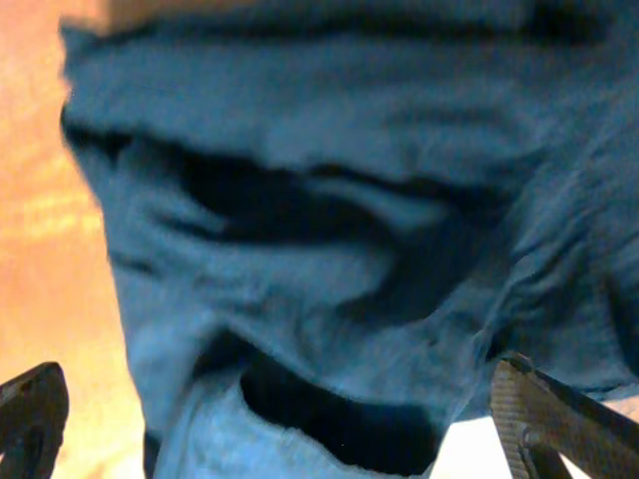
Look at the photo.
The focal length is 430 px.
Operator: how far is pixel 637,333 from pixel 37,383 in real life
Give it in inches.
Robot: about 8.5 inches
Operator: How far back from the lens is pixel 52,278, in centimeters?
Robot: about 29.9 centimeters
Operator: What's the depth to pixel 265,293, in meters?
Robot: about 0.183 meters
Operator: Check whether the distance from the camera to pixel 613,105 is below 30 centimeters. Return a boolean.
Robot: true
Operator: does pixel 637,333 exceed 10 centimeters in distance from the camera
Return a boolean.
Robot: true
